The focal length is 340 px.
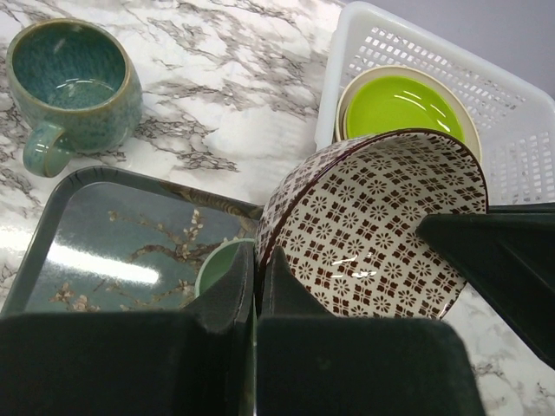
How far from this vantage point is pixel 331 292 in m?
0.189

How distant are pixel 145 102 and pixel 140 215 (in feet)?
0.439

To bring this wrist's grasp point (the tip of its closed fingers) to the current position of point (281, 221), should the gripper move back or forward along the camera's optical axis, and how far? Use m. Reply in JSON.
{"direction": "back", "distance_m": 0.031}

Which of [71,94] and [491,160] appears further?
[491,160]

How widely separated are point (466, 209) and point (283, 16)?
43.6 cm

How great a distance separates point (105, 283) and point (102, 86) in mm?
208

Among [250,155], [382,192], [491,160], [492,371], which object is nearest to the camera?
[492,371]

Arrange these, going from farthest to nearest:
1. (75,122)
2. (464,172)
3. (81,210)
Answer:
(81,210)
(75,122)
(464,172)

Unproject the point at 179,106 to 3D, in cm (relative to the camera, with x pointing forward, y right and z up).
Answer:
(39.6, -11.8, 12.4)

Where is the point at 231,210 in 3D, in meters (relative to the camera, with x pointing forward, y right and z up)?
(0.374, -0.053, 0.002)

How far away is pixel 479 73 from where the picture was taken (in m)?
0.444

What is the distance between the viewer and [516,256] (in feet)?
0.481

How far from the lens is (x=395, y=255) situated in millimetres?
191

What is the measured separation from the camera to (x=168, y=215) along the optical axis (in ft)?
1.161

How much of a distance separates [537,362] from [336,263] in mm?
465

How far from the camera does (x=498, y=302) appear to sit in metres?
0.154

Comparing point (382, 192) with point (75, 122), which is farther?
point (75, 122)

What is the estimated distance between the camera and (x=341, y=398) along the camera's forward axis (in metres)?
0.030

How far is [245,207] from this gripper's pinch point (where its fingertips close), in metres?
0.227

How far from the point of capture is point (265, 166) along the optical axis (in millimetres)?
412

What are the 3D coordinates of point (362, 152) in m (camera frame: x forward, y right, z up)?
(0.157, 0.038, 0.027)

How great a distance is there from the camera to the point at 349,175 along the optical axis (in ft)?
0.562

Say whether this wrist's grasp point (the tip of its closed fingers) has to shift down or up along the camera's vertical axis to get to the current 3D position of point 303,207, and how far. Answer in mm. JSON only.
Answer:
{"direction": "up", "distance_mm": 21}

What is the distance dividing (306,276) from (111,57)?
0.937 ft

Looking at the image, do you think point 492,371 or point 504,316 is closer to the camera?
point 492,371

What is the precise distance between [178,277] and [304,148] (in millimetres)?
221

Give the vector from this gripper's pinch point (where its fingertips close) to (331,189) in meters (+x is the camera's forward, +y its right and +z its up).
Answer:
(0.027, 0.033, 0.031)
